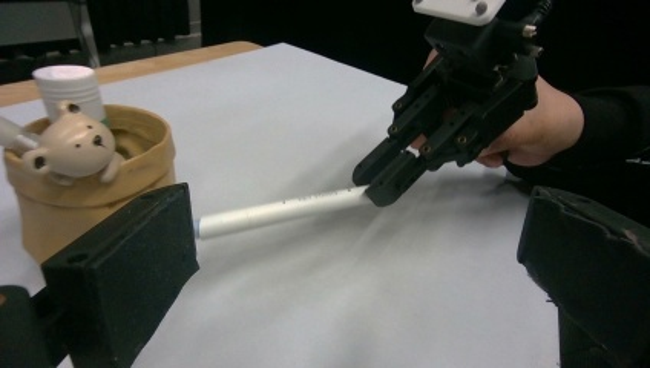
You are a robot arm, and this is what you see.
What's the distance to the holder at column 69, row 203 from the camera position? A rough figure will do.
Somewhere near 16 cm.
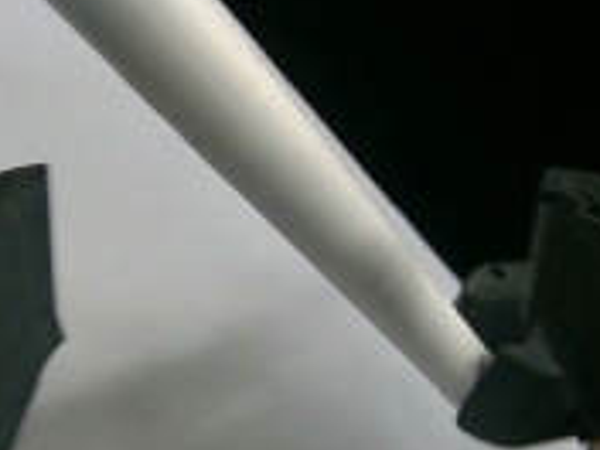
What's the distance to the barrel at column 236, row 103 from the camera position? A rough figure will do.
Somewhere near 8 cm.
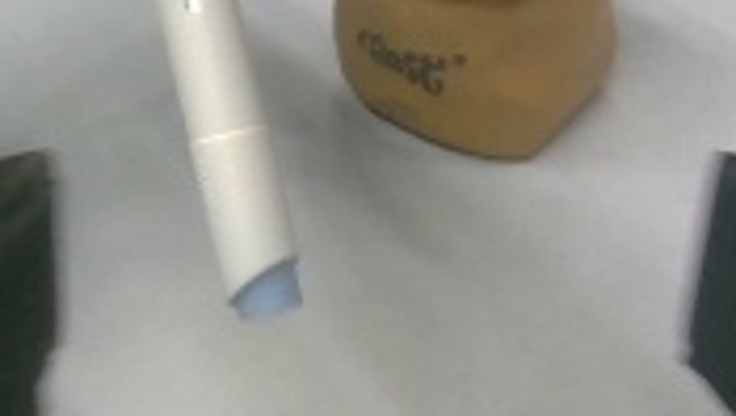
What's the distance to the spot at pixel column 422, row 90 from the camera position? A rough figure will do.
Somewhere near 26 cm.
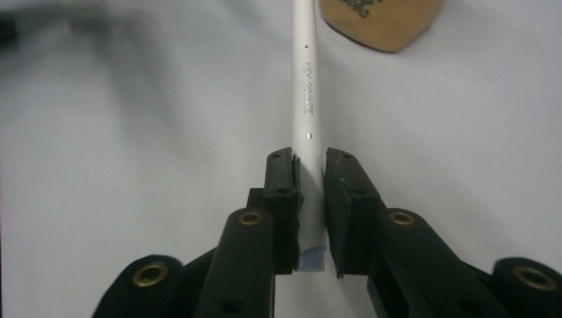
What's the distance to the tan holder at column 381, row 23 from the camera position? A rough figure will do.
Somewhere near 18 cm.
